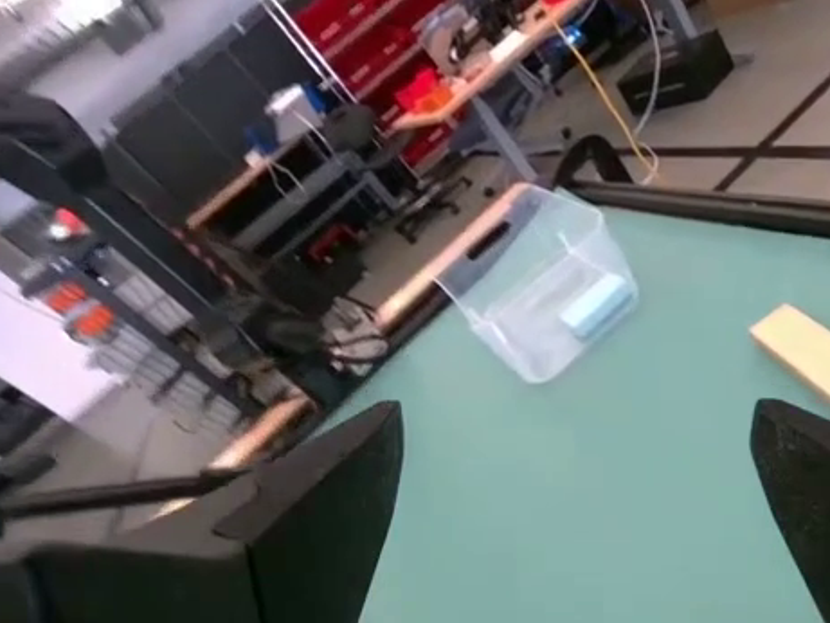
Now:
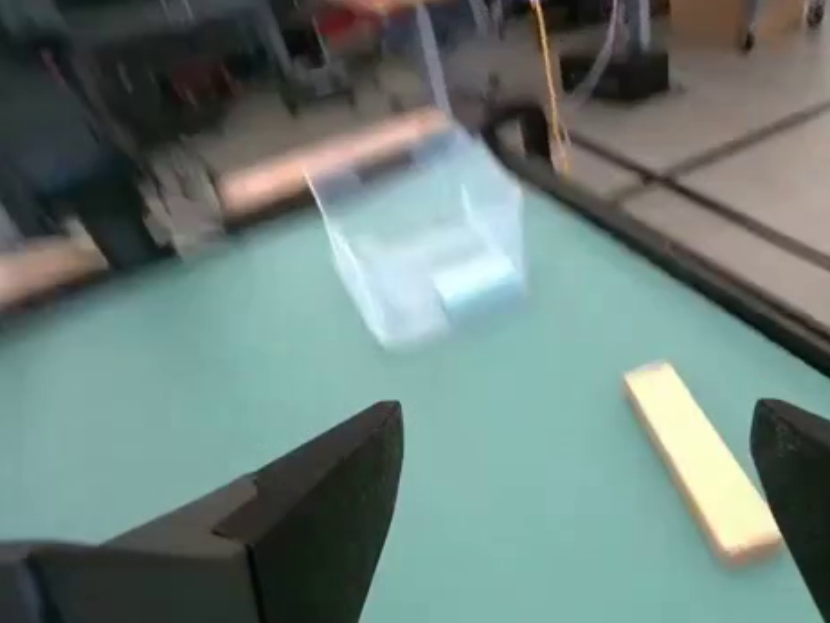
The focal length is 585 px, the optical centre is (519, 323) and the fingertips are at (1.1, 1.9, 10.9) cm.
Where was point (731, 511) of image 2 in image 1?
out of view
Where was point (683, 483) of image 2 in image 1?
[828, 396]
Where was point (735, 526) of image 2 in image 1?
out of view
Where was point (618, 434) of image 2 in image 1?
[759, 377]
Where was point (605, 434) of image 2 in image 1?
[746, 382]
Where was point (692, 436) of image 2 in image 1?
[824, 354]
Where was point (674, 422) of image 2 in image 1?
[805, 349]
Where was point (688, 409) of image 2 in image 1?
[817, 334]
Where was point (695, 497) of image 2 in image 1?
out of view
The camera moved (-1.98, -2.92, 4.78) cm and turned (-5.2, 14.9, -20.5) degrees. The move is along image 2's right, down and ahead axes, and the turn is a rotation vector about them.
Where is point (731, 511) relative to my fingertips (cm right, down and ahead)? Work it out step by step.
In image 1: out of view, so can't triangulate
Depth ≈ 27.3 cm
Right of the camera = (x - centre x) × depth / focal length = (731 - 519) × 27.3 / 585 = 9.9 cm
Down from the camera = (y - centre y) × depth / focal length = (511 - 323) × 27.3 / 585 = 8.8 cm
From the fingertips = (right, down, depth) - fingertips = (9.9, 8.8, 27.3) - (1.1, 1.9, 10.9) = (8.8, 6.9, 16.4) cm
Between the fingers? no
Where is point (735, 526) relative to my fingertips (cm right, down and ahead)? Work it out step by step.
In image 1: out of view, so can't triangulate
Depth ≈ 26.7 cm
Right of the camera = (x - centre x) × depth / focal length = (735 - 519) × 26.7 / 585 = 9.9 cm
Down from the camera = (y - centre y) × depth / focal length = (526 - 323) × 26.7 / 585 = 9.3 cm
From the fingertips = (right, down, depth) - fingertips = (9.9, 9.3, 26.7) - (1.1, 1.9, 10.9) = (8.8, 7.4, 15.8) cm
Between the fingers? no
